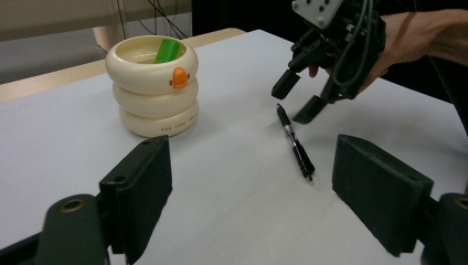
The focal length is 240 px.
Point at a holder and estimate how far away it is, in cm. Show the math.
Location: (153, 83)
Edge pixels: (113, 86), (198, 86)
Apparent span = 198 − 113 = 85 px
True span ≈ 9.5 cm
Distance = focal length × true span / apparent span = 240 × 9.5 / 85 = 26.8 cm
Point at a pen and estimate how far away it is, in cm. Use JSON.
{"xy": [296, 145], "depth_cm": 30.4}
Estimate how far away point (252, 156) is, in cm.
29.6
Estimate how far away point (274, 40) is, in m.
0.600
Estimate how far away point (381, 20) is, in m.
0.232
